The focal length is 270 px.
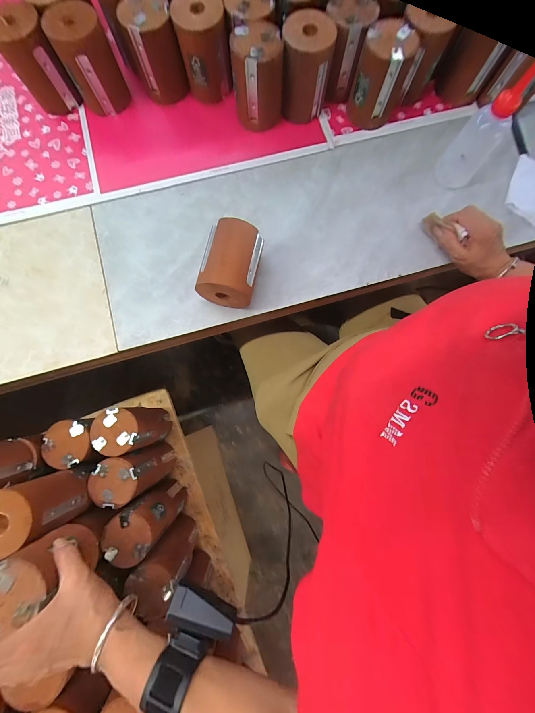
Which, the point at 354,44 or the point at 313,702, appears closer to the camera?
the point at 313,702

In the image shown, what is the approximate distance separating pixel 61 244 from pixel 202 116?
1.091 feet

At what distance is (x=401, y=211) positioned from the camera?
463 millimetres

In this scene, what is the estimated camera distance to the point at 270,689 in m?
0.231

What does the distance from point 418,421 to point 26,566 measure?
0.404 metres

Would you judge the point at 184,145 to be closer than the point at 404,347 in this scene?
No

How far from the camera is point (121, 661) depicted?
0.794ft

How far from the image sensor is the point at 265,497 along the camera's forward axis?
1.062m

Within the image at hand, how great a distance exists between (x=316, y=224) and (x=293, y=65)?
243 millimetres

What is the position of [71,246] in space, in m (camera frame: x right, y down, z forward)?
(-0.323, -0.181, 0.438)

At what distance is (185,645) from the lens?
256 mm

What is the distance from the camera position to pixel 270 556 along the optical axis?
3.298 feet

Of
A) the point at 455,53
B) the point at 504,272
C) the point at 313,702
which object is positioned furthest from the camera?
the point at 455,53

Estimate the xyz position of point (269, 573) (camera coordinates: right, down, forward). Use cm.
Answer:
(0.8, 80.6, 98.8)

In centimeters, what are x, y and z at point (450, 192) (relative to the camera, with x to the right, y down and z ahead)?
(32.3, -28.9, 46.9)

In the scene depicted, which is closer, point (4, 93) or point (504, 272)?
point (504, 272)

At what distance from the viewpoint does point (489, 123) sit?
38.6 cm

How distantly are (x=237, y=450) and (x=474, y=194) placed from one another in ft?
3.416

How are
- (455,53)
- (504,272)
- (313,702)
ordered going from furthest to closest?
(455,53) > (504,272) > (313,702)

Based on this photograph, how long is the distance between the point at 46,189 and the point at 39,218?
55 millimetres

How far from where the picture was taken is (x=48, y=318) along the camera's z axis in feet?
1.367

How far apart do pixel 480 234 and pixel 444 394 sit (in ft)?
1.118

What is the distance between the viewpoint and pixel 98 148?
1.567 ft
